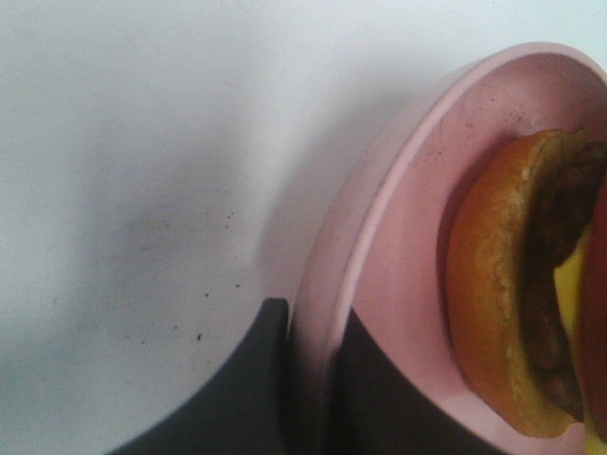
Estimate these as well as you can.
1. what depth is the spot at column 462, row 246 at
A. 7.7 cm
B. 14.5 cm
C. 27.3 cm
B
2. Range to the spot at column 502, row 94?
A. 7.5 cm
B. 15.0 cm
B
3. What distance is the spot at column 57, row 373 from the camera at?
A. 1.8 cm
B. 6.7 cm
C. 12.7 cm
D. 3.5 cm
C
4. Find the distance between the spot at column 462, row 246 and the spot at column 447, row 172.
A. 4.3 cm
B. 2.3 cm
B
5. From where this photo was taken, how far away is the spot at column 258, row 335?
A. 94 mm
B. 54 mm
A
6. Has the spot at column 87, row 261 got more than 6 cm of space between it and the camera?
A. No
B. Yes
B
